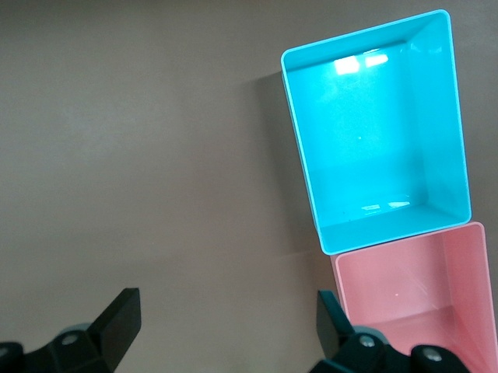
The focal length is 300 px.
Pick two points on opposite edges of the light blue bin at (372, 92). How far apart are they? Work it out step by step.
True span ≈ 31.8 cm
Opposite edges: (362, 30), (407, 236)
Apparent span = √((407 − 362)² + (236 − 30)²) = 211 px
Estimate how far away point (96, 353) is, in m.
0.104
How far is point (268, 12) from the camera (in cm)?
50.8
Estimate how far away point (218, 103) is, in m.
0.535
